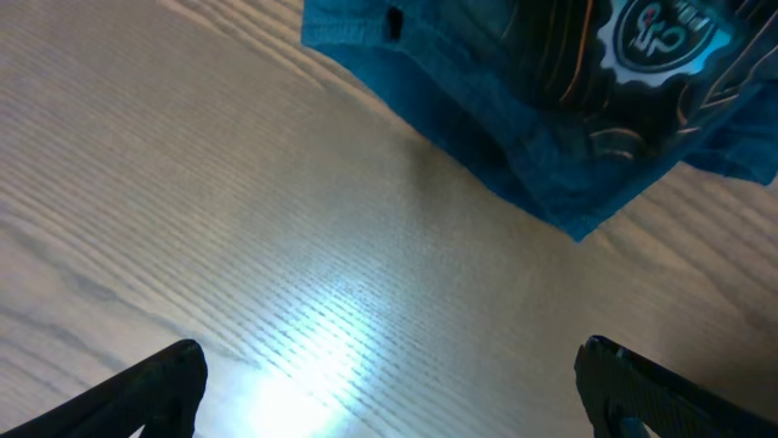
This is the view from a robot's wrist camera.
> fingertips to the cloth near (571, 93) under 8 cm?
No.
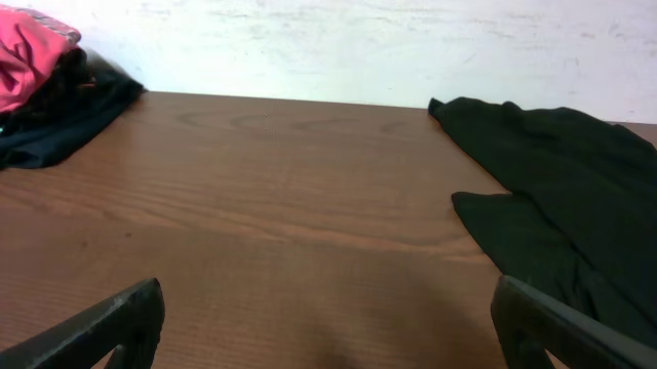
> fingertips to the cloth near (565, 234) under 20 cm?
No.
